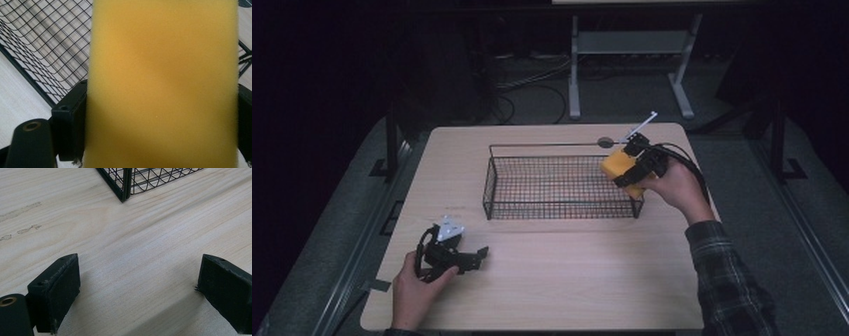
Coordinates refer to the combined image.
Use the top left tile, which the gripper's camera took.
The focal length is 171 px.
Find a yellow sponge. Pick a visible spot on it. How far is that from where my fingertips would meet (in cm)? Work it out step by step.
Where the fingertips would meet: at (153, 85), depth ≈ 11.2 cm
Yellow sponge: at (162, 78), depth ≈ 7.2 cm
Forward = object depth − fingertip depth = 7.2 − 11.2 = -4.0 cm
Right of the fingertips ≈ 0.1 cm
Down from the fingertips ≈ -0.5 cm
Straight-line distance = √(forward² + right² + down²) = √((-4.0)² + 0.1² + (-0.5)²) = 4.0 cm
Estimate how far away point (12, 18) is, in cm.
22.3
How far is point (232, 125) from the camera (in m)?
0.074
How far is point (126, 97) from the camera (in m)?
0.072
